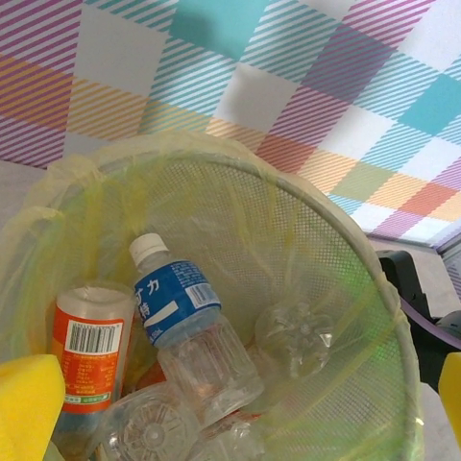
Would a 45 centimetres forward shift leave the gripper's fingertips beyond the cap near x=148, y=244?
A. No B. Yes
B. Yes
Is advancing the gripper 6.3 centimetres enough to take its fingertips past the white bottle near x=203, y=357?
A. Yes B. No
B. No
Direction in the image for moving the white bottle to the cap near x=148, y=244? Pick up or down.
A. up B. down
A. up
gripper needs to line up with the white bottle — move left or right?
A. left B. right
A. left
If I nudge the gripper to the left, will it move away from the cap near x=148, y=244?
A. No B. Yes
A. No
